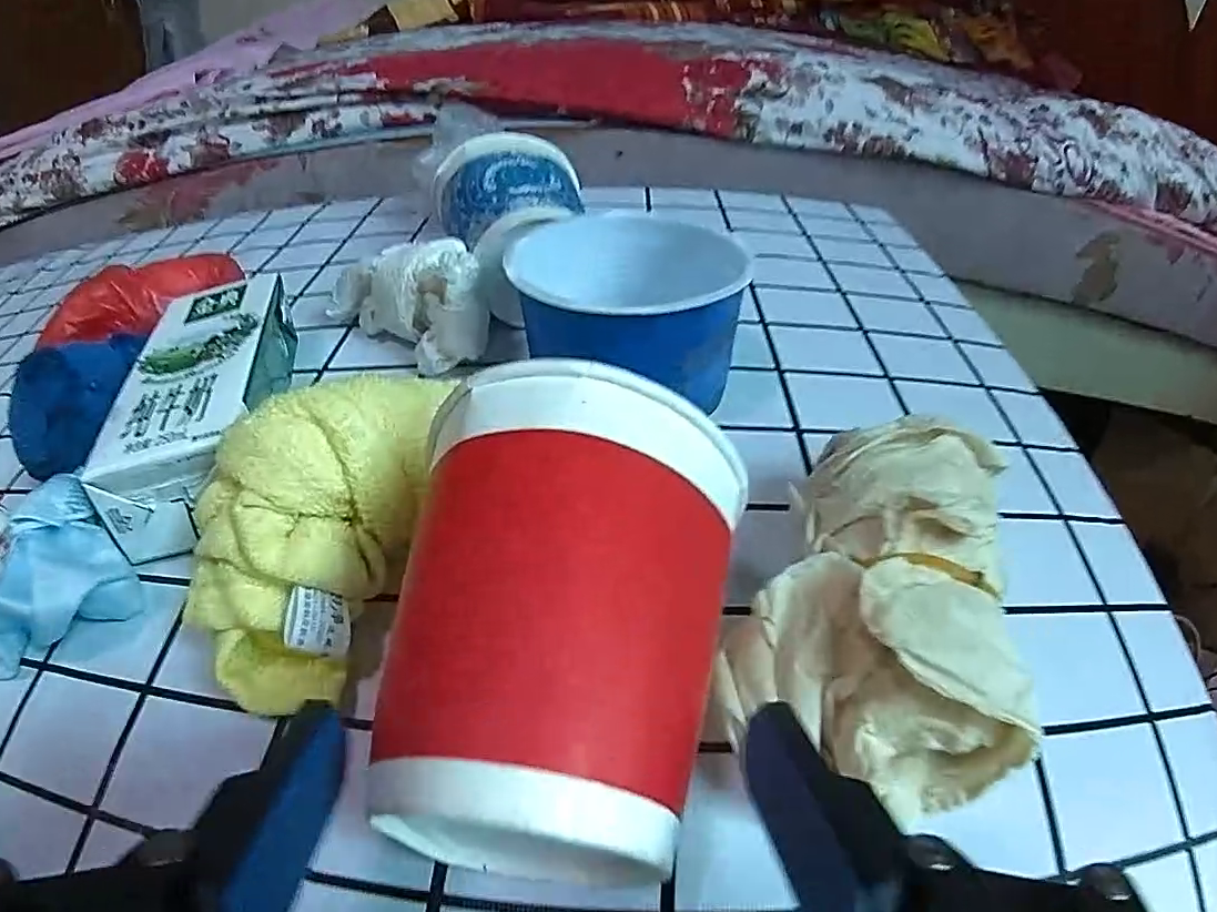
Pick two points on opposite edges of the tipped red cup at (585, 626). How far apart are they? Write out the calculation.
Physical size ≈ 5.4 cm
Endpoints: (401, 589), (713, 652)
Size in pixels = √((713 − 401)² + (652 − 589)²) = 318 px
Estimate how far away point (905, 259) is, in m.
0.324
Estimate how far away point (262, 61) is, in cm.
85.4
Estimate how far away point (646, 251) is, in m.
0.235
